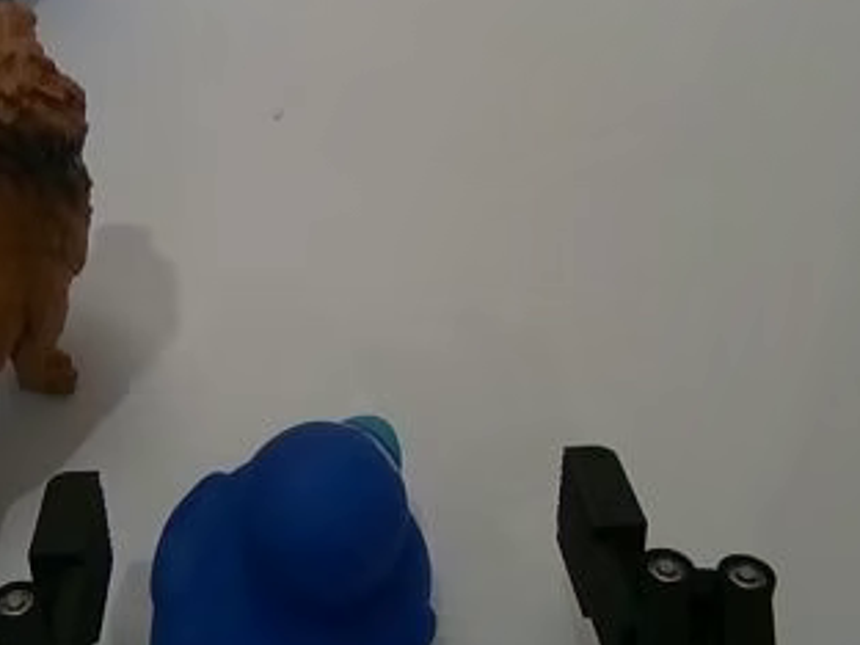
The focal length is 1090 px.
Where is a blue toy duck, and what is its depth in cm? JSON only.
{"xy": [290, 563], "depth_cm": 15.3}
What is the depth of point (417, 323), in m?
0.220
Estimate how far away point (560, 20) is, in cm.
26.4
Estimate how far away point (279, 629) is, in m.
0.159
